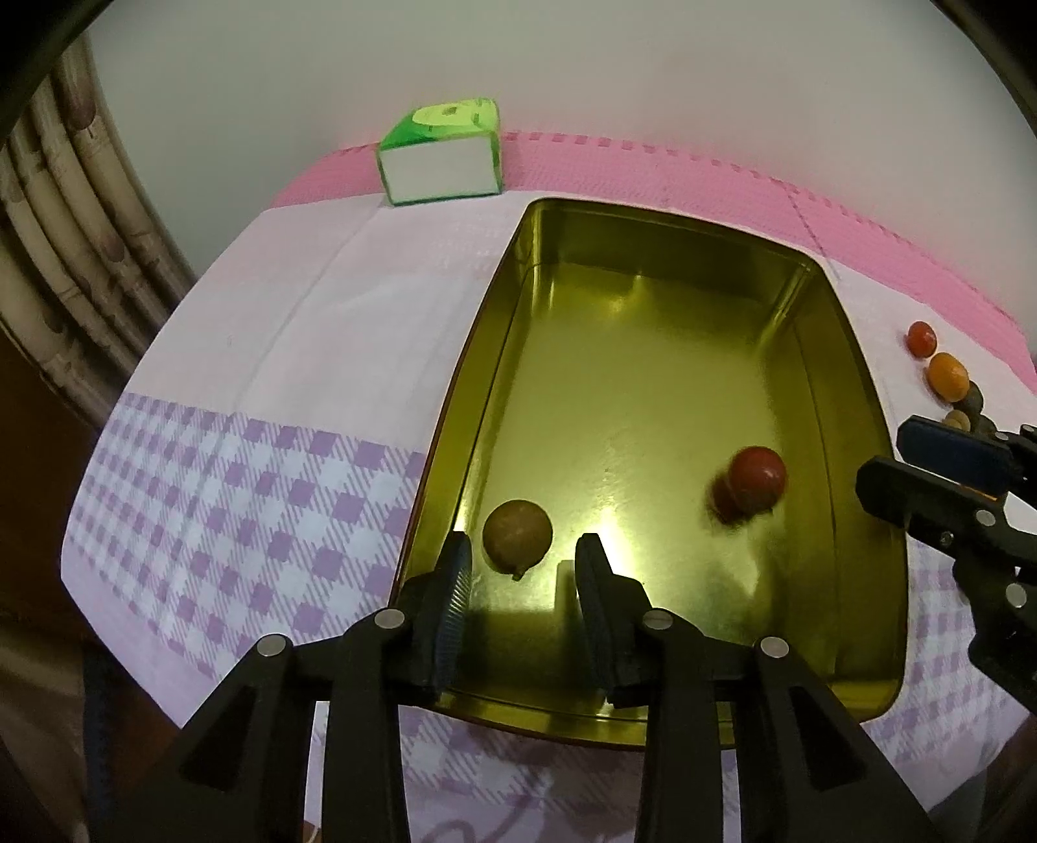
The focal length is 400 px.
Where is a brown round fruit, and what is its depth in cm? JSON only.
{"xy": [517, 537], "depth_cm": 13.2}
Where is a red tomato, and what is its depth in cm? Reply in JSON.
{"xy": [756, 476], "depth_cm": 13.4}
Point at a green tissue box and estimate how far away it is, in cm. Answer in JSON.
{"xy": [444, 152], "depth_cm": 24.8}
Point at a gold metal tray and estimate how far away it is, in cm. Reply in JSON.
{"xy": [649, 402], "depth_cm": 18.1}
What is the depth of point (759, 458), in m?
0.137
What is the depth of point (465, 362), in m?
0.136
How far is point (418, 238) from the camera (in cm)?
25.7
